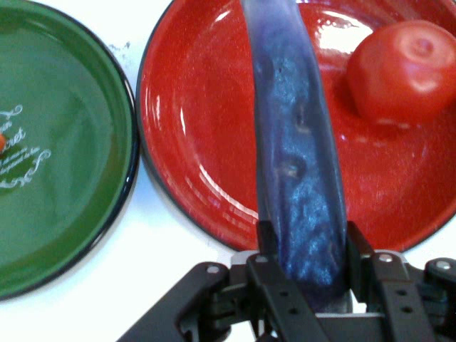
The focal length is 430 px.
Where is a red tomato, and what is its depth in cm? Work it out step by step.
Position in the image: (407, 69)
Edge pixels: (400, 22), (400, 125)
Size in pixels = 125 - 22 = 103 px
Real size ≈ 6.9 cm
Distance from the camera = focal length × real size / size in pixels = 430 × 6.9 / 103 = 28.8 cm
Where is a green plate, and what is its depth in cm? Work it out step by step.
Position in the image: (64, 163)
Edge pixels: (69, 17), (69, 267)
Size in pixels = 267 - 17 = 250 px
Real size ≈ 18.3 cm
Distance from the camera = focal length × real size / size in pixels = 430 × 18.3 / 250 = 31.5 cm
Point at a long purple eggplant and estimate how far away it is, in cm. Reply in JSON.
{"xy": [296, 150], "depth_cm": 16.9}
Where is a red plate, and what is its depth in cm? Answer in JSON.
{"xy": [192, 135], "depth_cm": 32.9}
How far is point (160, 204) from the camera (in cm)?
32.5
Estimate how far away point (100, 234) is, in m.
0.29
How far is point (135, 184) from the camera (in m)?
0.32
